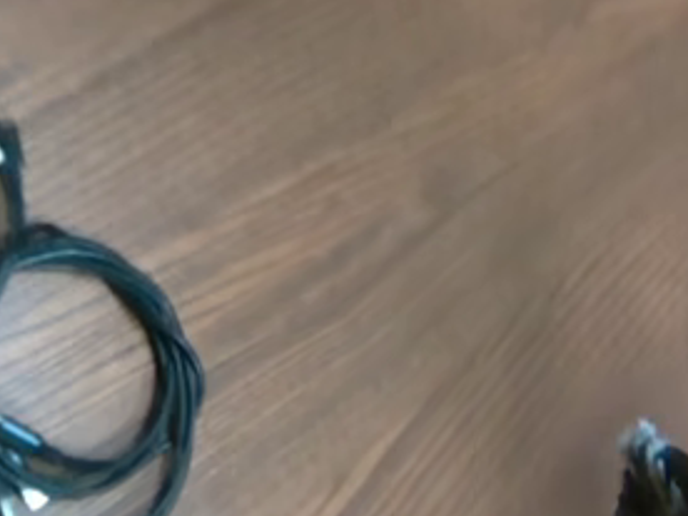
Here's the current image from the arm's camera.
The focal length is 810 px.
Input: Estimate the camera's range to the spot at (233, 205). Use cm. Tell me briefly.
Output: About 47 centimeters.
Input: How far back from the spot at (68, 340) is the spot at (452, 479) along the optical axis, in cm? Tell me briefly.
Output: Just about 13 centimeters.
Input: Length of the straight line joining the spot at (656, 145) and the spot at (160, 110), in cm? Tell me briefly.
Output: That's roughly 49 centimeters.
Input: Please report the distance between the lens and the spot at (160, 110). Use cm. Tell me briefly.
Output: About 46 centimeters from the camera.
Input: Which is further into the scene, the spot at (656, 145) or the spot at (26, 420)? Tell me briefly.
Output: That would be the spot at (656, 145).
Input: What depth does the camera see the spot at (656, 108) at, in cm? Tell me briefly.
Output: Its depth is about 78 centimeters.
